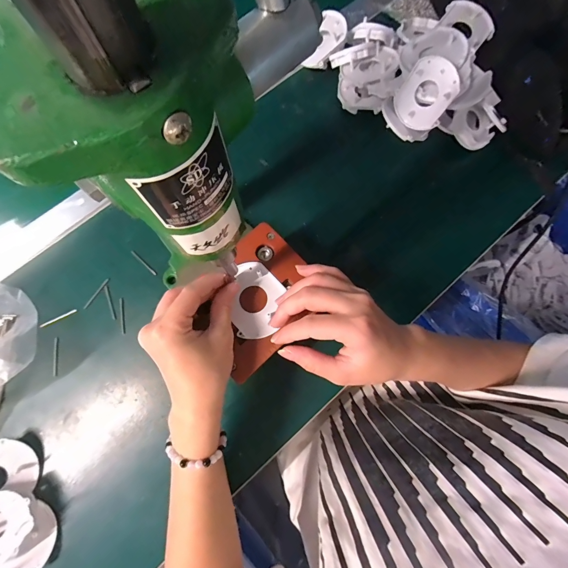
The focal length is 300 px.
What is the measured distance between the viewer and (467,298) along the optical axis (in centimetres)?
52.9

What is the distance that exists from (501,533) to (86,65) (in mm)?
279

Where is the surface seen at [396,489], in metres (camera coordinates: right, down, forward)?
(0.087, 0.159, 0.236)

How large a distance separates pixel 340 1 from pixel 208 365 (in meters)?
0.67

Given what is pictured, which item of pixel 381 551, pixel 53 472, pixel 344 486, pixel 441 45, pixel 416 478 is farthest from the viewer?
pixel 441 45

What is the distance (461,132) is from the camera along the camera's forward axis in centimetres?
37.2

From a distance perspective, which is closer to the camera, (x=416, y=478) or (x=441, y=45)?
(x=416, y=478)

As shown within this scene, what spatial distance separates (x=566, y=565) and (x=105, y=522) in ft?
1.20

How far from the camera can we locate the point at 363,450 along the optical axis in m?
0.31

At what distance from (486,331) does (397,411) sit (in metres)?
0.32

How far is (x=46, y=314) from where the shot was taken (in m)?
0.34

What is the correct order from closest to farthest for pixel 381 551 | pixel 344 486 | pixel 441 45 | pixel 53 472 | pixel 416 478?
pixel 381 551 < pixel 416 478 < pixel 344 486 < pixel 53 472 < pixel 441 45

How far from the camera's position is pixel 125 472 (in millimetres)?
310

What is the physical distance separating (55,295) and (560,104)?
0.65 metres

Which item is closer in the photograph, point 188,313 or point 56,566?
point 188,313

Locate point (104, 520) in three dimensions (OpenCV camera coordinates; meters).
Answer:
(-0.178, 0.235, 0.303)

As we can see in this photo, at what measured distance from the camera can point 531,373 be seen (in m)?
0.28

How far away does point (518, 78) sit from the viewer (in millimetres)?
393

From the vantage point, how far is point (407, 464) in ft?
0.83

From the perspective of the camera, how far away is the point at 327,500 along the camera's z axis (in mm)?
281

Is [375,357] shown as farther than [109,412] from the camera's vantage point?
No

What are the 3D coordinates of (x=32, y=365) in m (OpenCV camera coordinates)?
(-0.272, 0.088, 0.330)

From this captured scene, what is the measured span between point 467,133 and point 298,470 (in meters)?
0.52
